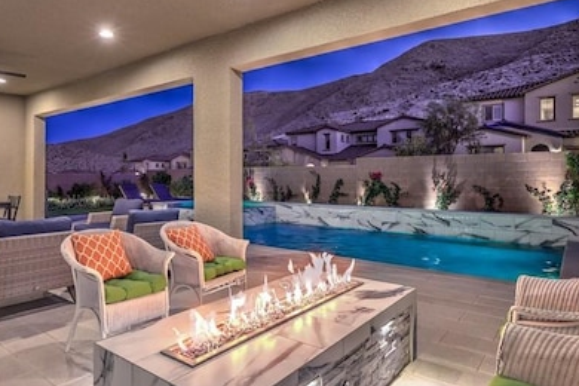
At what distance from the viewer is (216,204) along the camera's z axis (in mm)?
5312

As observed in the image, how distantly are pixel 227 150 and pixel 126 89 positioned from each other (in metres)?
2.55

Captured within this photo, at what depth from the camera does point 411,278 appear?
499 cm

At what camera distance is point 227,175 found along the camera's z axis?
5.21m

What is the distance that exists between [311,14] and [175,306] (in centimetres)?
351

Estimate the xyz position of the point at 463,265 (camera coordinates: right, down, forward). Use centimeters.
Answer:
(290, 121, 722)

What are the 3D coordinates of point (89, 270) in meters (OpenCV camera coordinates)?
(-1.40, 0.54, 2.64)

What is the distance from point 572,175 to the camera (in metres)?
10.2

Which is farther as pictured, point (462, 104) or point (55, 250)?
point (462, 104)

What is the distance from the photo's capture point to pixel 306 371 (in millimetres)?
1688

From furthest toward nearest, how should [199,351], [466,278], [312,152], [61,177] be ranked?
[312,152], [61,177], [466,278], [199,351]

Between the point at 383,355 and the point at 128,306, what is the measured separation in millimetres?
1751

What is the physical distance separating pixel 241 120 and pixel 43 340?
345 cm

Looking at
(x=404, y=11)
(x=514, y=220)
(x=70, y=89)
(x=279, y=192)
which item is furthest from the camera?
(x=279, y=192)

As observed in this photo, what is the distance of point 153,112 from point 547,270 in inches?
585

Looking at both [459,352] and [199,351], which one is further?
[459,352]

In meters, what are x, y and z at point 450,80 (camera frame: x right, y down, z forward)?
(6.68, -4.79, 17.72)

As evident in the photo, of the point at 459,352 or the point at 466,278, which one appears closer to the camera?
the point at 459,352

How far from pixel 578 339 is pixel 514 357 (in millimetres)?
227

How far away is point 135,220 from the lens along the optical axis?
441 centimetres

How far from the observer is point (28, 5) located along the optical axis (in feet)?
13.6

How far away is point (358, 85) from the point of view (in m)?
22.5

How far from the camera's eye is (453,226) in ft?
33.0
